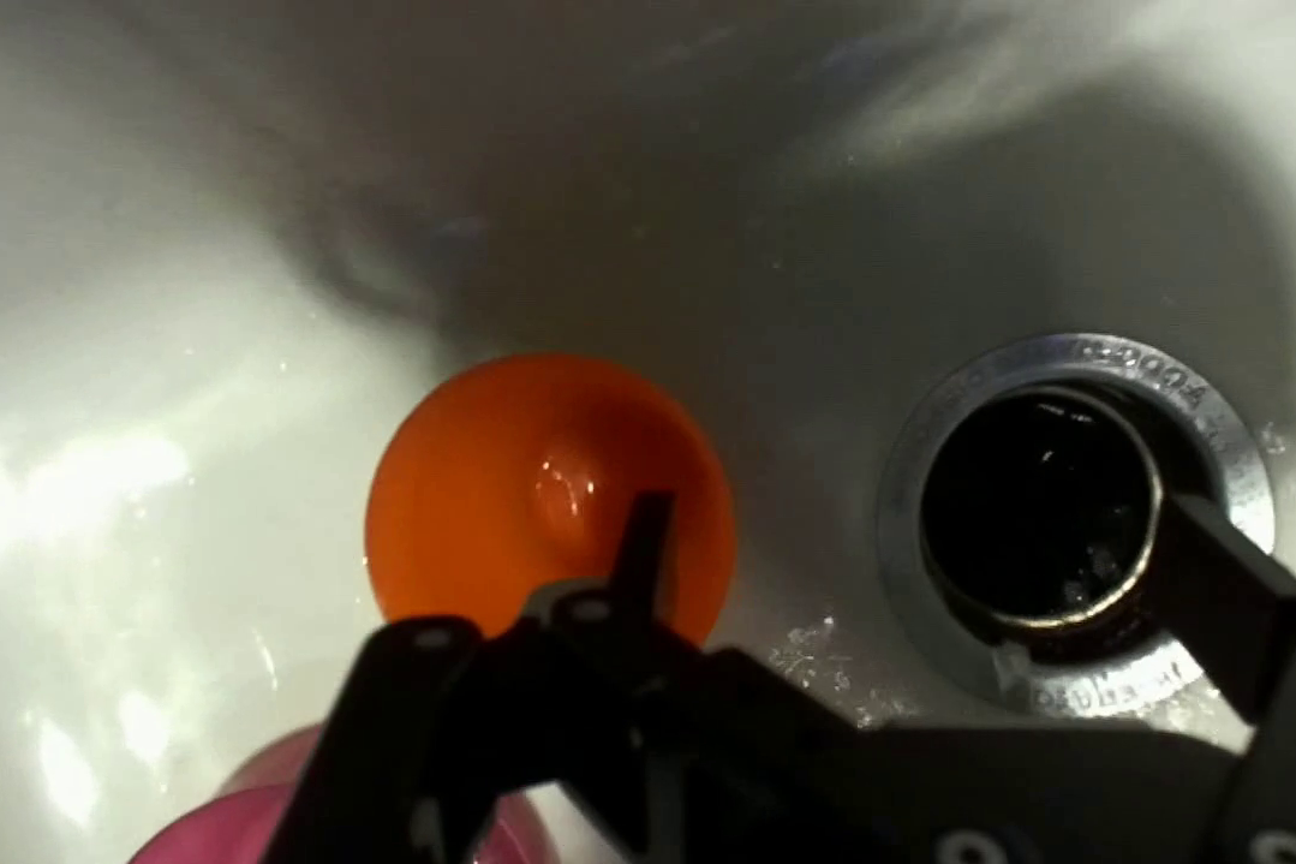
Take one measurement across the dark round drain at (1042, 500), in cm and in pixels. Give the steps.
Real size ≈ 7.2 cm
Edge pixels: (995, 617), (1086, 395)
Apparent size = √((1086 − 995)² + (617 − 395)²) = 240 px
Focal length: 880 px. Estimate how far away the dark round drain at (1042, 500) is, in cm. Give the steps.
Distance = focal length × real size ÷ apparent size = 880 × 7.2 ÷ 240 = 26.4 cm
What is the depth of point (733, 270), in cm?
26.2
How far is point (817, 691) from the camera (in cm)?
26.8
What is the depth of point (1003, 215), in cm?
25.7
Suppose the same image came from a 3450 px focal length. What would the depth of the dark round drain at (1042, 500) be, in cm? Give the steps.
Distance = focal length × real size ÷ apparent size = 3450 × 7.2 ÷ 240 = 103.5 cm
